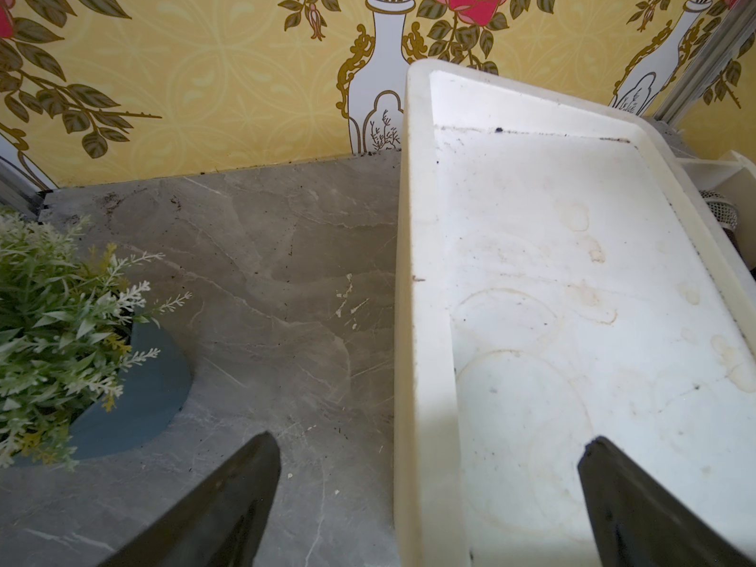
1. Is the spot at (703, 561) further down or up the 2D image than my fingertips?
Down.
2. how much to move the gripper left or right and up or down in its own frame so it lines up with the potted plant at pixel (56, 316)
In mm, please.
227 millimeters left; 23 millimeters down.
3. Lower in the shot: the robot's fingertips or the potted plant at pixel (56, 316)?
The robot's fingertips.
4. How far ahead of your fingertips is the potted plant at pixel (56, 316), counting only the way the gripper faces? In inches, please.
4.0 inches.
